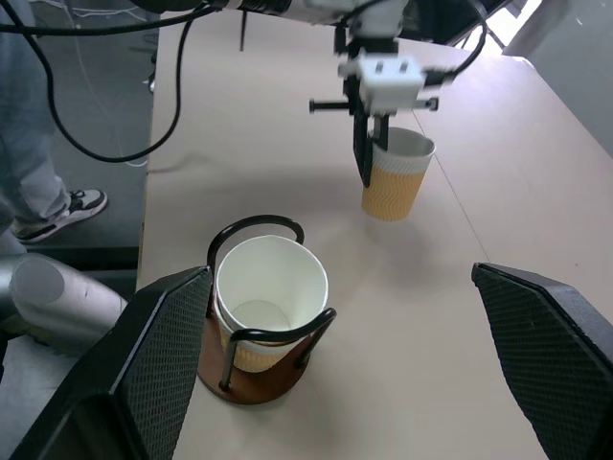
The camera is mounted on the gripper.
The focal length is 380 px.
Which is at less depth: the spot at pixel [501, 278] or the black-and-white sneaker seen at [67, 205]? -> Going with the spot at pixel [501, 278].
Let me know the depth of the spot at pixel [505, 192]. Measure in inches. Round it. -> The spot at pixel [505, 192] sits about 22 in away.
Using depth, how far is the spot at pixel [505, 192] from the black-and-white sneaker seen at [67, 205]? Measure in inches. Round it. -> Close to 44 in.
